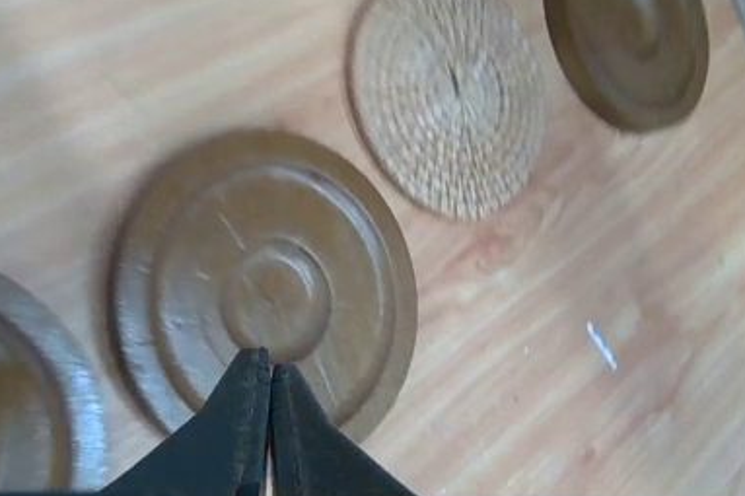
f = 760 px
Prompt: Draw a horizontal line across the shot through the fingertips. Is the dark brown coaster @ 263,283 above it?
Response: yes

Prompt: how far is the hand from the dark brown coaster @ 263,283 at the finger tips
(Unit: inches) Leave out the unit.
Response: 3.7

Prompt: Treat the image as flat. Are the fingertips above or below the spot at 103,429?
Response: above

